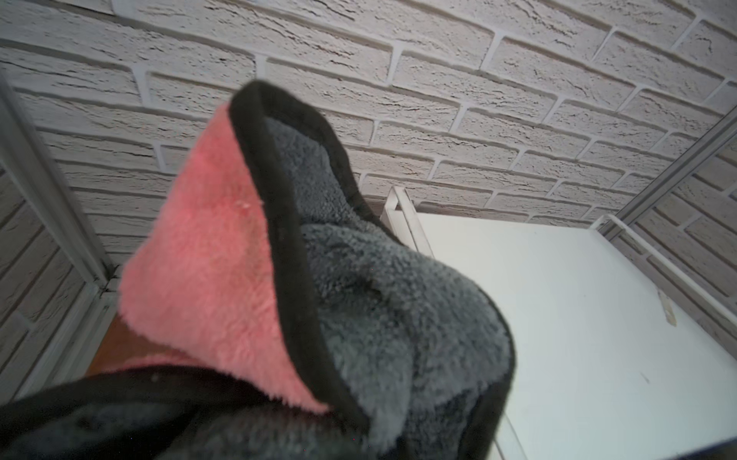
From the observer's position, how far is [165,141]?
38.1cm

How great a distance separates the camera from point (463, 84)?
15.96 inches

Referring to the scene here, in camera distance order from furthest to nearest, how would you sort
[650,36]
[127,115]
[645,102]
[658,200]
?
1. [658,200]
2. [645,102]
3. [650,36]
4. [127,115]

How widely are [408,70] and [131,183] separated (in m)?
0.47

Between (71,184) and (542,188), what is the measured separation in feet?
2.84

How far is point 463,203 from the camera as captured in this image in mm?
565

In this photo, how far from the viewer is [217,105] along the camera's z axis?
36.1 cm

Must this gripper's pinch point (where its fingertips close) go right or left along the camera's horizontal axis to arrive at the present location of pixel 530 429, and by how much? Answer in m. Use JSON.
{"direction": "right", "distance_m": 0.083}

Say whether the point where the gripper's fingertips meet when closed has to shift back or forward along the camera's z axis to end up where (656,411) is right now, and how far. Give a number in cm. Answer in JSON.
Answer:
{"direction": "forward", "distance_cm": 5.3}

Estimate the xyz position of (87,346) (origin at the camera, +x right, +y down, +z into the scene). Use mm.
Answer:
(-436, 164, 406)

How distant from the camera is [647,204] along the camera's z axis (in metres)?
0.62

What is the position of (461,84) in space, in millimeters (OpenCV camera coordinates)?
(154, -222, 405)

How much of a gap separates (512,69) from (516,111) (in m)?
0.07

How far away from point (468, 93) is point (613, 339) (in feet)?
1.21

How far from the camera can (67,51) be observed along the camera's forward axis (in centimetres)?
30.0

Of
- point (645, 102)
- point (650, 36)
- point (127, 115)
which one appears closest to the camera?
point (127, 115)

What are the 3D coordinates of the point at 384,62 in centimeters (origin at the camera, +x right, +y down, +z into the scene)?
(3.0, -22.8, 36.4)

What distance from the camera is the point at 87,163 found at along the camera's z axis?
1.255 feet

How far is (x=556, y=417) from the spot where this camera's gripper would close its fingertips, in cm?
11.5

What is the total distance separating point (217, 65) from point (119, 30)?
10.0cm

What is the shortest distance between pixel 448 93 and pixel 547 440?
0.42 m

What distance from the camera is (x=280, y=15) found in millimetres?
308

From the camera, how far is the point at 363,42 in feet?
1.12

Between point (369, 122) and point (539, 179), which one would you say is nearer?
point (369, 122)

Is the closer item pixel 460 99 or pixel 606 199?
pixel 460 99

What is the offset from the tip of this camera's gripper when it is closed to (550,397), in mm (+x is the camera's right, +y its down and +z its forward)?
(103, 33, 47)
